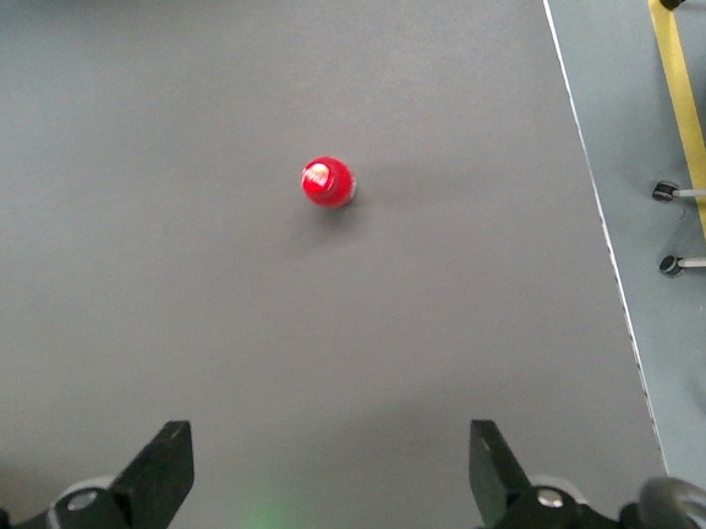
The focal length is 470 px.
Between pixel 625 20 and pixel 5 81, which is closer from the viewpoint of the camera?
pixel 5 81

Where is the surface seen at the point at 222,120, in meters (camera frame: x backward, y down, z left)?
(-0.589, -0.181, 0.163)

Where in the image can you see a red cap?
(326, 182)

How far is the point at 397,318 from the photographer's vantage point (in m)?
0.607

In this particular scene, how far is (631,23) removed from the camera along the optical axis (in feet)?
4.189

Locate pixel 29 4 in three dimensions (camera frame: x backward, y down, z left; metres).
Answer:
(-0.584, -0.324, 0.401)

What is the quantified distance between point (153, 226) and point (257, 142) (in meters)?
0.174

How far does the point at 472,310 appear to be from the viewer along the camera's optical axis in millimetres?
600

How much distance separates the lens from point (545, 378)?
1.986ft

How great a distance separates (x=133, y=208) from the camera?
608 mm

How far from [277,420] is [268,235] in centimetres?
25.0

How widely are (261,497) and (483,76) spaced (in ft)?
2.049

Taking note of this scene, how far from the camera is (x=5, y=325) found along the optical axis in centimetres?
63.5

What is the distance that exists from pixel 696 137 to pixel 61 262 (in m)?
1.542

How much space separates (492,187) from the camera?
22.86 inches

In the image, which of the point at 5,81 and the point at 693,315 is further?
the point at 693,315

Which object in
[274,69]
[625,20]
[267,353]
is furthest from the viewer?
[625,20]

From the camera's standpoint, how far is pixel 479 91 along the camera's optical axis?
569mm
